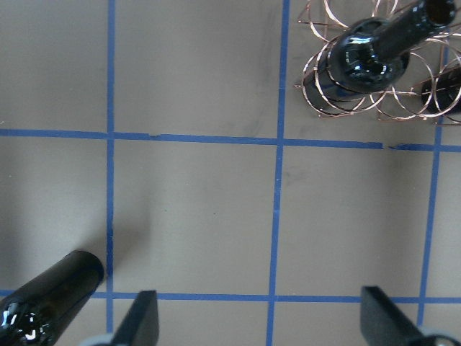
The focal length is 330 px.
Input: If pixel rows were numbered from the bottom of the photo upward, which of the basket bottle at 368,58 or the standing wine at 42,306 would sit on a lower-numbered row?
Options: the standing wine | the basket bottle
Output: the standing wine
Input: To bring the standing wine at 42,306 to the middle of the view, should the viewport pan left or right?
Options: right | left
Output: left
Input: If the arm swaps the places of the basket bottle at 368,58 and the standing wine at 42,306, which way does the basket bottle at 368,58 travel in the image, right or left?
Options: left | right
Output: left
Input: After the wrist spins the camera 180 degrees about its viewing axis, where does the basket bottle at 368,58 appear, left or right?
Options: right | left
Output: left
